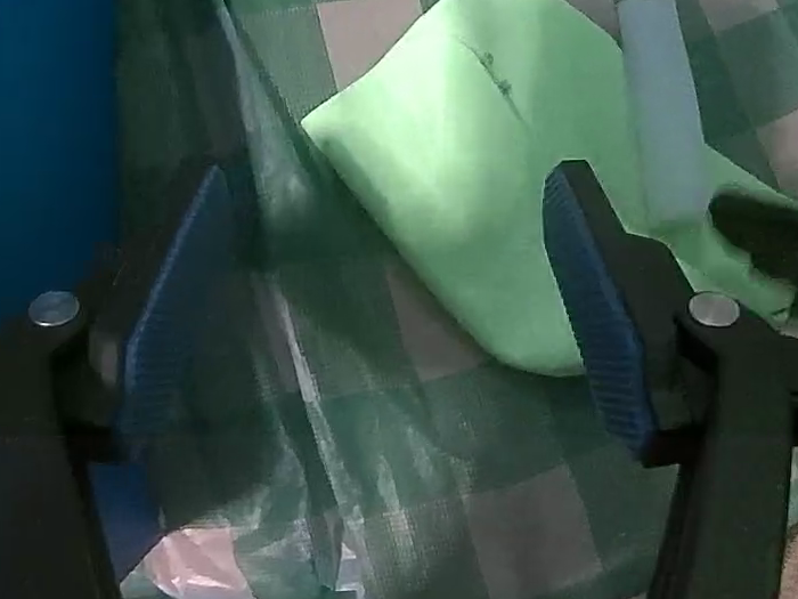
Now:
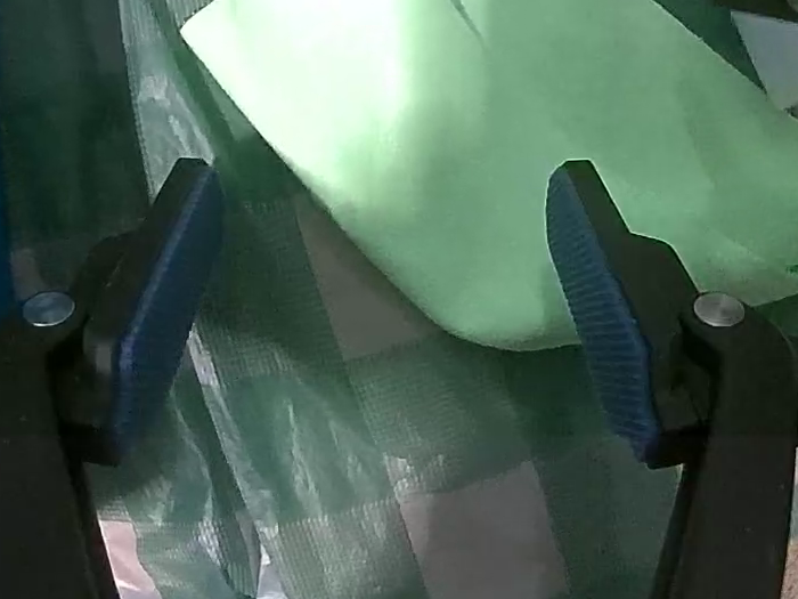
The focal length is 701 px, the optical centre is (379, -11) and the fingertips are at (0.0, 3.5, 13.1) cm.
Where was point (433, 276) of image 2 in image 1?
[489, 316]
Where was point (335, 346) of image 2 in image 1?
[413, 371]
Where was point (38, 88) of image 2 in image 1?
[158, 159]
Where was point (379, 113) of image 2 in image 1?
[448, 187]
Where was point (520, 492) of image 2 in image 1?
[560, 489]
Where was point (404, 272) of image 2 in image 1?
[466, 313]
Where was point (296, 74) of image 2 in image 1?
[388, 157]
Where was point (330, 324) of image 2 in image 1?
[408, 354]
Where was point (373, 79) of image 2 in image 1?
[445, 160]
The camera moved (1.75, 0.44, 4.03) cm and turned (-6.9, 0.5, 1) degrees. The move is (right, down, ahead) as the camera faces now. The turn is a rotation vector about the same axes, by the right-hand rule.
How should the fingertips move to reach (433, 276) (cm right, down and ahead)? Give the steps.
Same point in image 1: (489, 316)
Lens distortion: too large to triangulate
Depth by eye ≈ 13.0 cm
Right of the camera ≈ 1.1 cm
Down from the camera ≈ 5.7 cm
Offset = (right, down, depth) - fingertips = (1.1, 5.7, 13.0) - (0.0, 3.5, 13.1) = (1.1, 2.2, -0.1) cm
Between the fingers? no
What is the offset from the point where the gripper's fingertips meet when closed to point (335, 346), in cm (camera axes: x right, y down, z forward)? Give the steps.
Same point in image 1: (413, 371)
Lens distortion: too large to triangulate
Depth by eye ≈ 12.8 cm
Right of the camera ≈ -0.9 cm
Down from the camera ≈ 7.2 cm
Offset = (right, down, depth) - fingertips = (-0.9, 7.2, 12.8) - (0.0, 3.5, 13.1) = (-0.9, 3.7, -0.3) cm
Between the fingers? no
